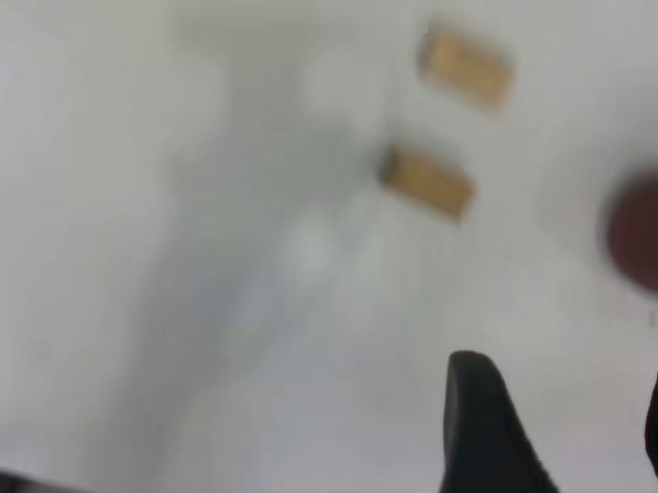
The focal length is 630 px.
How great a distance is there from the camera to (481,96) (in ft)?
1.569

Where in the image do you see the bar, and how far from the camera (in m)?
(468, 67), 0.473 m

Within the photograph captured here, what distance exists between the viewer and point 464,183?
0.469 metres

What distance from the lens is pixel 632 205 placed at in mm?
498

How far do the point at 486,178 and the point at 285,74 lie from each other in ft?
0.569

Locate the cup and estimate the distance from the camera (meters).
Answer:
(632, 231), 0.489 meters

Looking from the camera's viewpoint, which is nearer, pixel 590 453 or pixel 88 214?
pixel 88 214

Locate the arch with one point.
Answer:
(427,184)

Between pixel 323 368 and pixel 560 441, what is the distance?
21.2 centimetres

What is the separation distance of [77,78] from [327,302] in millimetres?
244

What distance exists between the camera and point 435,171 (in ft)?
1.509

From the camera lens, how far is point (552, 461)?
1.764 feet

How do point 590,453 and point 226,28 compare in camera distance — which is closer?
point 226,28

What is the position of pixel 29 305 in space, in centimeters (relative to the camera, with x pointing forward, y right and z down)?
(47.6, -22.9, 3.9)

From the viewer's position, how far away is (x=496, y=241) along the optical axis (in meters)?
0.503

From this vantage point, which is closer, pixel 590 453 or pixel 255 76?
pixel 255 76

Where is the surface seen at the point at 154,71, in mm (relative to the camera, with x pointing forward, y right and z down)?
(452, -129, -130)

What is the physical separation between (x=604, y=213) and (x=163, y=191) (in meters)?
0.344

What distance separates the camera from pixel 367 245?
49.3cm

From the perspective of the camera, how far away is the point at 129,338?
487mm
